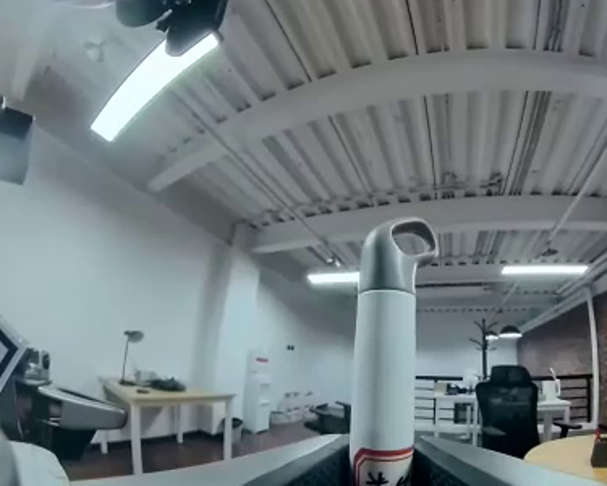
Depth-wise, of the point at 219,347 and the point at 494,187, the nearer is the point at 494,187.
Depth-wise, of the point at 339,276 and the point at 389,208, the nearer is the point at 389,208.
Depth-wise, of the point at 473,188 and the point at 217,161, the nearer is the point at 473,188.
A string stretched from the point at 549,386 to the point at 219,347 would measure 4.5 meters.
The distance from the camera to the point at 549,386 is 1.6 meters.
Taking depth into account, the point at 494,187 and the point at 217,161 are 3.3 meters apart.
